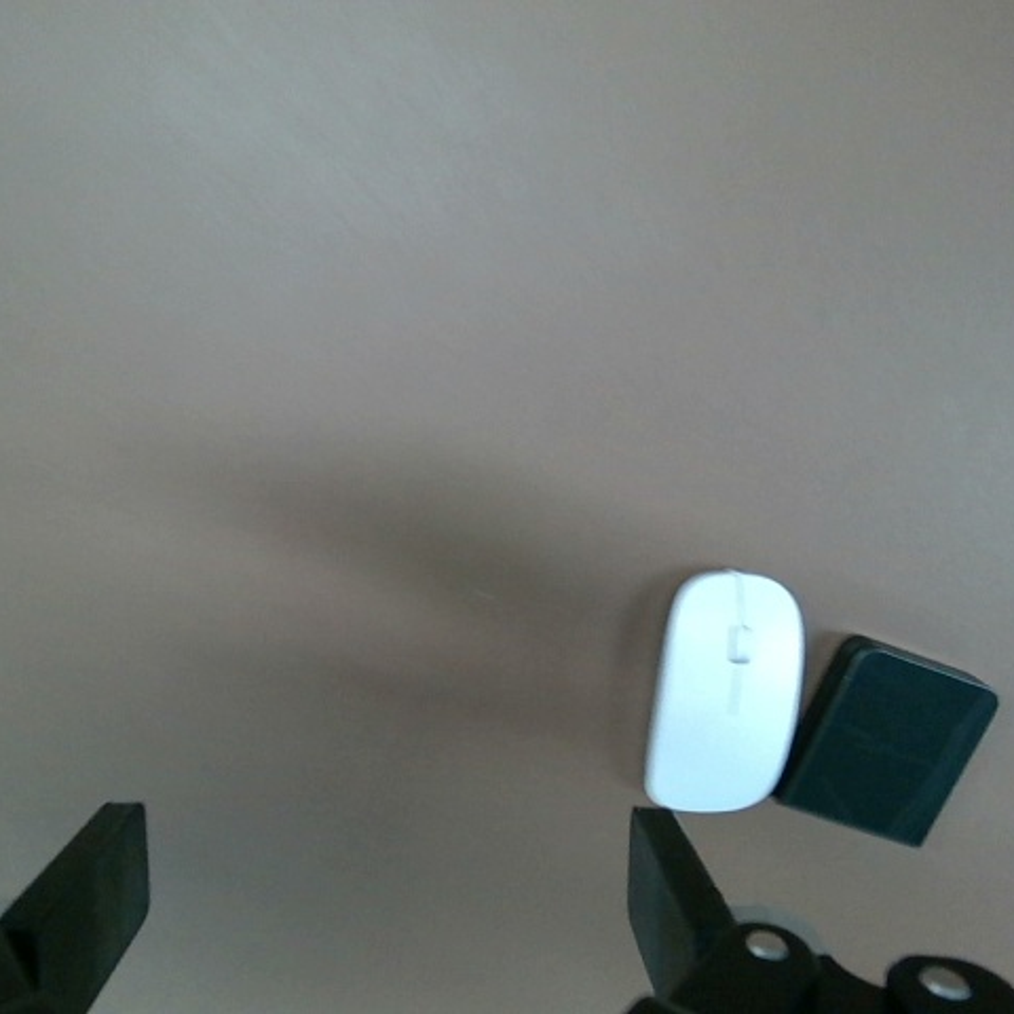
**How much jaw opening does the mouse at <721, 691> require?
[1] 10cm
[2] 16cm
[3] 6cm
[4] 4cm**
3

